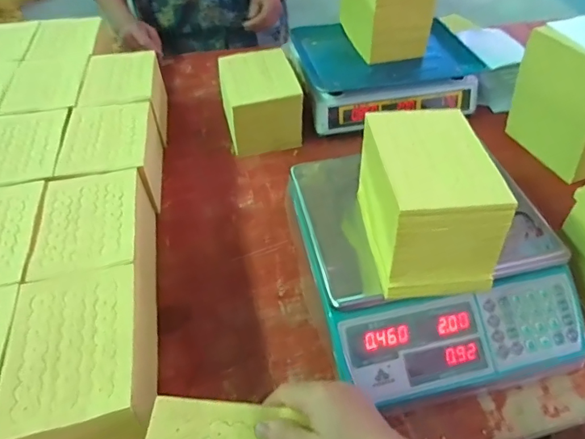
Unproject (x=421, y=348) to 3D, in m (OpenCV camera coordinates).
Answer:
(0.143, 0.141, 0.501)

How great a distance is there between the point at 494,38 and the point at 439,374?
69.8cm

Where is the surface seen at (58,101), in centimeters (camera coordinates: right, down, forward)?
(-37.0, -18.7, 70.8)

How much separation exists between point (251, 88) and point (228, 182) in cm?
16.1

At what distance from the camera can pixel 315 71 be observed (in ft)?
2.565

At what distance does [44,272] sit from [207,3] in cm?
76.0

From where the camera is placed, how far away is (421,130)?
19.07 inches

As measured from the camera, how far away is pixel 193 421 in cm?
41.2

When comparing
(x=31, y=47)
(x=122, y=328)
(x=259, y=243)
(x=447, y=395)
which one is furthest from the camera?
(x=31, y=47)

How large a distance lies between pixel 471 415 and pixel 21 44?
3.064 ft

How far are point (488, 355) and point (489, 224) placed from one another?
16.3cm

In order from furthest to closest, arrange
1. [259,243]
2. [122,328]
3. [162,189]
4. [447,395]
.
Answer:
1. [162,189]
2. [259,243]
3. [447,395]
4. [122,328]

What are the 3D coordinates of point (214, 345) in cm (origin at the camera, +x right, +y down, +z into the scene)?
(-9.5, 15.3, 57.2)

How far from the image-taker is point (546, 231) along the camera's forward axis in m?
0.537

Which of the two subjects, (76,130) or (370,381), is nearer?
(370,381)

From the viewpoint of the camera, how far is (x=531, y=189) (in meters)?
0.796

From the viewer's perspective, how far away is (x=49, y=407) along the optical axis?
417mm

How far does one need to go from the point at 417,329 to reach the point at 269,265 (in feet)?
0.720

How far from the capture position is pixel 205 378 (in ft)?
1.793

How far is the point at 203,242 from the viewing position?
0.655m

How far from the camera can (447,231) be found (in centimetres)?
44.3

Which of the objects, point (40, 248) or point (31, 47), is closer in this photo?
point (40, 248)

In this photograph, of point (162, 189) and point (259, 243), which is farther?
point (162, 189)
